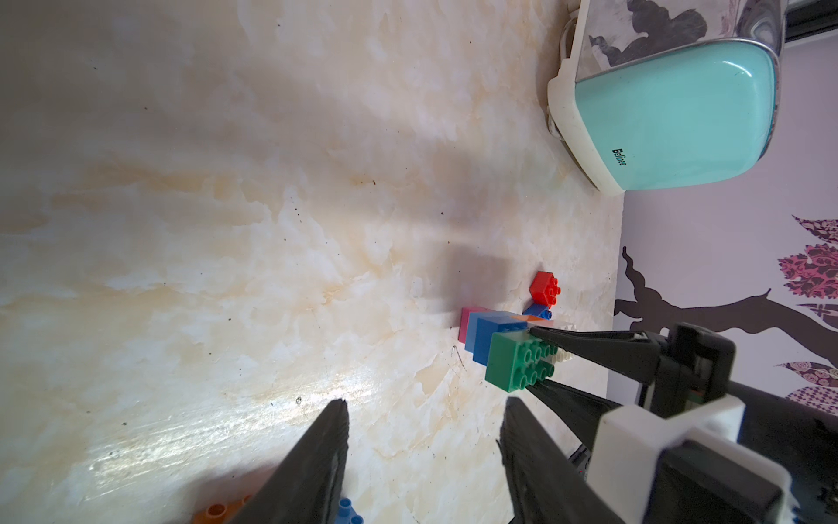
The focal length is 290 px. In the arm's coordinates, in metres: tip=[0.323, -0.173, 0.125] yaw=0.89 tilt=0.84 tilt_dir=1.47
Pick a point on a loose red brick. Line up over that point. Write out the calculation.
Loose red brick: at (544, 287)
Where the gripper would land: (296, 335)
Gap right in the picture ≈ 0.291 m
Gap up in the picture ≈ -0.004 m
Picture right, in the arm's axes = (cos(yaw), sin(yaw)) = (cos(0.89), sin(0.89)) = (0.629, 0.777)
Picture up, in the arm's axes = (-sin(yaw), cos(yaw)) = (-0.777, 0.629)
Move = gap right × picture right + gap up × picture up = 0.291 × (0.629, 0.777) + (-0.004) × (-0.777, 0.629) = (0.186, 0.224) m
Goal = tip + move = (0.323, -0.173) + (0.186, 0.224) = (0.509, 0.051) m
Length of the move = √(0.186² + 0.224²) = 0.291 m
Lined up to begin with (within 0.02 m)? 0.291 ≥ 0.02, so no
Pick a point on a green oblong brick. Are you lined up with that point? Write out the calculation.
Green oblong brick: at (516, 365)
Where the gripper would land: (296, 335)
Gap right in the picture ≈ 0.117 m
Gap up in the picture ≈ -0.026 m
Picture right, in the arm's axes = (cos(yaw), sin(yaw)) = (cos(0.89), sin(0.89)) = (0.629, 0.777)
Picture up, in the arm's axes = (-sin(yaw), cos(yaw)) = (-0.777, 0.629)
Move = gap right × picture right + gap up × picture up = 0.117 × (0.629, 0.777) + (-0.026) × (-0.777, 0.629) = (0.094, 0.075) m
Goal = tip + move = (0.323, -0.173) + (0.094, 0.075) = (0.417, -0.098) m
Length of the move = √(0.094² + 0.075²) = 0.120 m
Lined up (within 0.02 m)? 0.120 ≥ 0.02, so no
